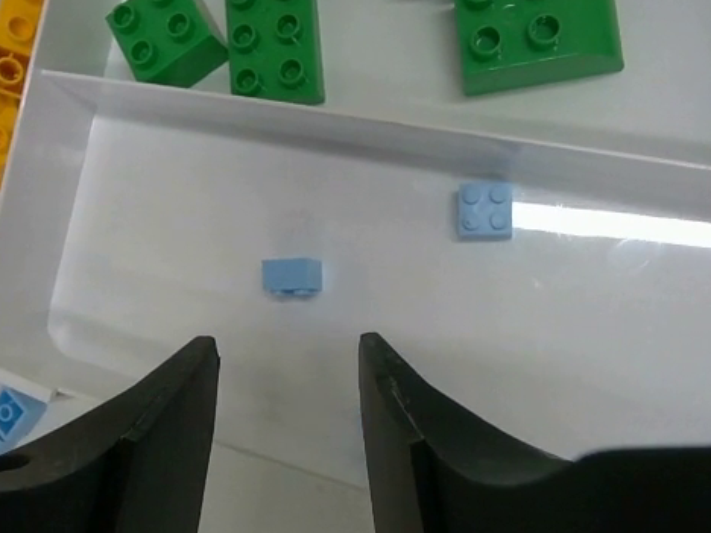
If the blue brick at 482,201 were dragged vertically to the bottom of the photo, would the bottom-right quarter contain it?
yes
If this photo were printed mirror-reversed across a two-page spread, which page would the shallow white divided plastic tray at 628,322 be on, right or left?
left
